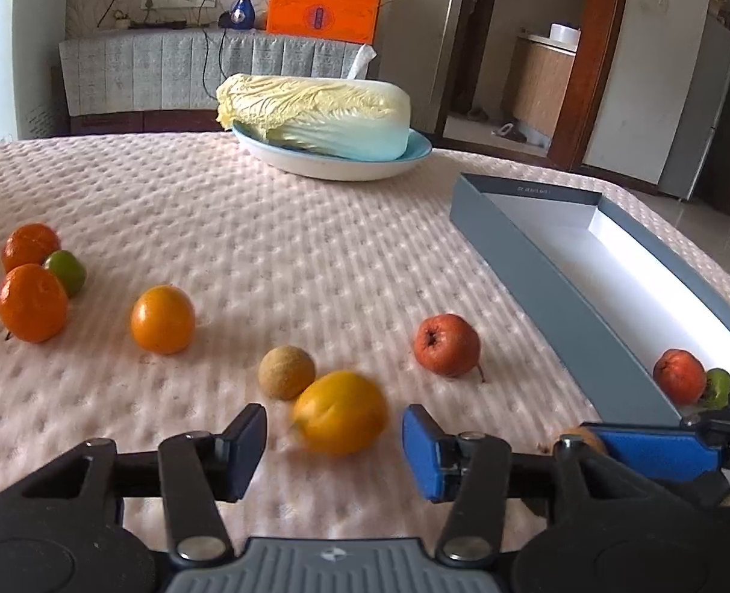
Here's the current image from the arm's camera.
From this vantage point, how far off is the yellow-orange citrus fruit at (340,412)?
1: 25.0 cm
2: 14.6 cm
2
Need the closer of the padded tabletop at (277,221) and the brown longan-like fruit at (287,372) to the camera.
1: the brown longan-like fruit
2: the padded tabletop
1
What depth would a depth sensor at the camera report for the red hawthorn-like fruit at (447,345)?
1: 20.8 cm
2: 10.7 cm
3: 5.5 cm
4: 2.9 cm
1
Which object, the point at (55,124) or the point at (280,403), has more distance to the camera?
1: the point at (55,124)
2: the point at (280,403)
1
